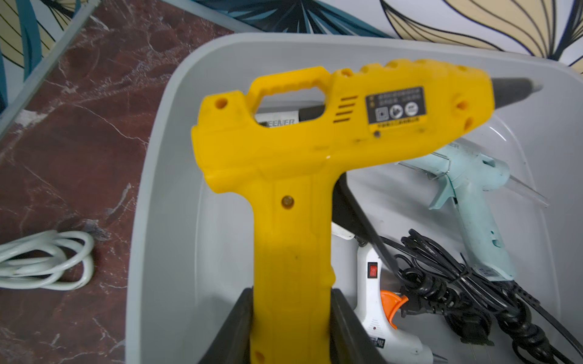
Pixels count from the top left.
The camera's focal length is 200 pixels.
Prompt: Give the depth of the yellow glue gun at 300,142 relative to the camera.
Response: 2.7 inches or so.

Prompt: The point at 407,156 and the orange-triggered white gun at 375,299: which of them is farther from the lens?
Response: The orange-triggered white gun at 375,299 is further away.

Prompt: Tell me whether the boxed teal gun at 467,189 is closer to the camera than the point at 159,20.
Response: yes

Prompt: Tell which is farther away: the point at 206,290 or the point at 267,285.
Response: The point at 206,290 is the more distant one.

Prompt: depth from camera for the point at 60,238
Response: Maybe 8.2 inches.

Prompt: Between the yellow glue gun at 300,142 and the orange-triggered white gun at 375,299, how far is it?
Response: roughly 8.1 inches

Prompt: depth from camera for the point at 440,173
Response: Depth: 9.5 inches.

